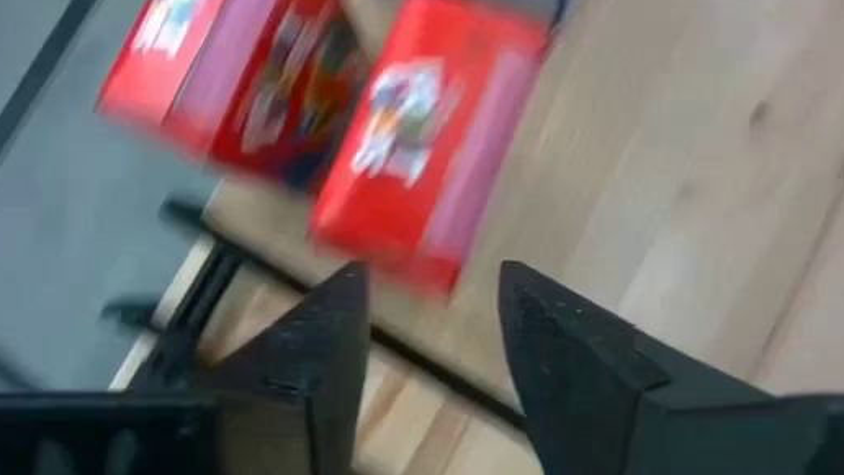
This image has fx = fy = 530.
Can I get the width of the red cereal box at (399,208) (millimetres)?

39 mm

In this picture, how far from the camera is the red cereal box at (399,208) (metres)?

0.129 m

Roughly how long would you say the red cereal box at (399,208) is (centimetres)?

7.1 cm

